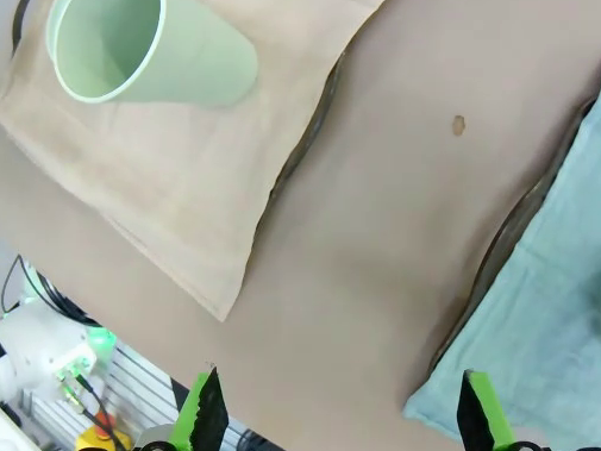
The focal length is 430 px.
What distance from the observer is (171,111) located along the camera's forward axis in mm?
372

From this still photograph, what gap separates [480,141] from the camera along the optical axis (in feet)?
1.014

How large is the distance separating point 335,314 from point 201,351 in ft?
0.486

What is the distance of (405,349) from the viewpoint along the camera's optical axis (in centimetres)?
35.3

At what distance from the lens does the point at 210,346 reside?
16.25 inches

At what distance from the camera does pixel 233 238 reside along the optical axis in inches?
14.50

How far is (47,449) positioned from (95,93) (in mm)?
861

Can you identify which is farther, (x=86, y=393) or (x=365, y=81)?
(x=86, y=393)

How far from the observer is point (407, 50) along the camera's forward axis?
31.4 centimetres

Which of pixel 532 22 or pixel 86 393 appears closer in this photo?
pixel 532 22

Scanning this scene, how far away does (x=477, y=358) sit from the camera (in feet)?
1.050

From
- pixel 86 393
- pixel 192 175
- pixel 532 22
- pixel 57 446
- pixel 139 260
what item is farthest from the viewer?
pixel 57 446

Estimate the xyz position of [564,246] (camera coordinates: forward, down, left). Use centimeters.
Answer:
(29.0, 1.4, -20.3)

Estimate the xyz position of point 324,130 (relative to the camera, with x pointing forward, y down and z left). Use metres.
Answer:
(0.345, -0.077, -0.019)

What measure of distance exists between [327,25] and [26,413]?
0.977 meters

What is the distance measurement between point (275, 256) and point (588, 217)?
26.2 cm

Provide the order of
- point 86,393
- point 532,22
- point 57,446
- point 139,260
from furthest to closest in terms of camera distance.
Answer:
point 57,446 > point 86,393 > point 139,260 > point 532,22

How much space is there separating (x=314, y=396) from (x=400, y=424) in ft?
0.282

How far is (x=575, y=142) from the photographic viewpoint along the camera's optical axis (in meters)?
0.271

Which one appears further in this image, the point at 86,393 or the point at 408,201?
the point at 86,393

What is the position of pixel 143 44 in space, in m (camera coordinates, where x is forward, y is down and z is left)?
(0.271, -0.127, 0.111)

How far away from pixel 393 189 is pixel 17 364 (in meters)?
0.558

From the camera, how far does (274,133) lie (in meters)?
0.346
